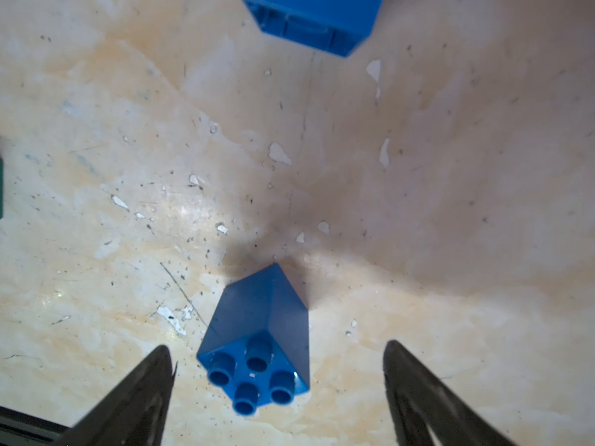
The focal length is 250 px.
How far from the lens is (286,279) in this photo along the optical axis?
0.399 ft

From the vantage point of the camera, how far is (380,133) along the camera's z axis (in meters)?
0.10

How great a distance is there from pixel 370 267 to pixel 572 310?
9.1cm

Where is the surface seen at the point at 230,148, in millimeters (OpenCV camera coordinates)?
(-28, -29, 100)

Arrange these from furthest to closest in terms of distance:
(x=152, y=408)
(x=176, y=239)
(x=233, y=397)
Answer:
(x=176, y=239)
(x=233, y=397)
(x=152, y=408)

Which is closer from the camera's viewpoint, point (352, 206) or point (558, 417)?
point (352, 206)

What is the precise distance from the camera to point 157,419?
0.08 metres

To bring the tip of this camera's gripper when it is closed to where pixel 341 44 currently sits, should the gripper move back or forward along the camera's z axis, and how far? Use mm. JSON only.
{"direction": "back", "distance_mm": 18}

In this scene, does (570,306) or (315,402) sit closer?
(570,306)

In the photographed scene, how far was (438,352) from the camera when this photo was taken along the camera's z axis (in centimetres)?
13.7

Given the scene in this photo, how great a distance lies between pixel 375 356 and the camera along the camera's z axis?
0.460 feet

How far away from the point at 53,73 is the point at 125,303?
0.11 m

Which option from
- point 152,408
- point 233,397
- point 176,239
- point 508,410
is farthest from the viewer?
point 508,410

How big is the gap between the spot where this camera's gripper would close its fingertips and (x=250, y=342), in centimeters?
1.5

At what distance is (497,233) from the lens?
11.1cm

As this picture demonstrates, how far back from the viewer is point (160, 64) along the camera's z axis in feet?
0.29

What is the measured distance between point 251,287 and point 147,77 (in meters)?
0.09

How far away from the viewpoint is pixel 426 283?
0.12 metres

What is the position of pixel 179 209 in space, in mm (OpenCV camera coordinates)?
(-55, -6, 111)

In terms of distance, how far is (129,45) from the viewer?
3.39 inches

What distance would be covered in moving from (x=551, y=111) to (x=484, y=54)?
1.23 inches

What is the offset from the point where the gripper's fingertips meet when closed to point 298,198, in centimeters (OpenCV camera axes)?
(0.8, -5.7, 1.1)

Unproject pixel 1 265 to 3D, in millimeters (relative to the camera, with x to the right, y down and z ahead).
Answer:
(-166, 22, 126)

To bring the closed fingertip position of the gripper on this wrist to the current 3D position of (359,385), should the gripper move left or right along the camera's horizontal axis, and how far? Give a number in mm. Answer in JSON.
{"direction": "right", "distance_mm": 42}

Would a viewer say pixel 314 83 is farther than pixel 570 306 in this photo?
No

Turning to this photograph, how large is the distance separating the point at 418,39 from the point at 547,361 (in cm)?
15.5

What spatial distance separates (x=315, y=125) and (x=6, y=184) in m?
0.15
